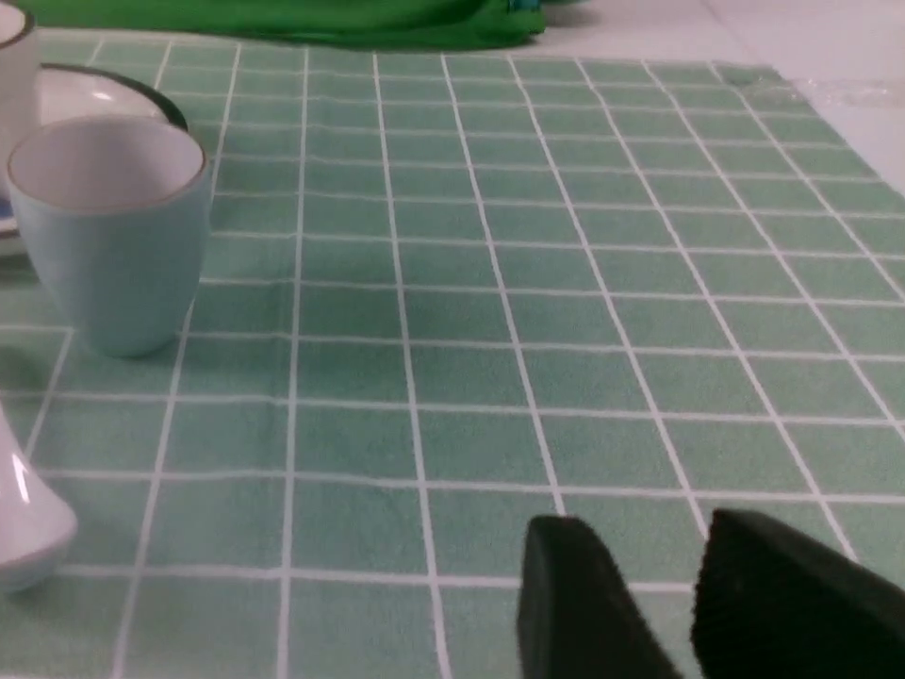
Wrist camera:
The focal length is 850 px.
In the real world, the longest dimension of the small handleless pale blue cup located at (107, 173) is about 0.097 m.
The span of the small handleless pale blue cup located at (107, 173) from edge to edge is 0.068 m.
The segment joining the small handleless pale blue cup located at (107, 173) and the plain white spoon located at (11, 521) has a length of 0.148 m.
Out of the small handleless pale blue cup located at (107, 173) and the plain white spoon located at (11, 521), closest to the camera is the plain white spoon.
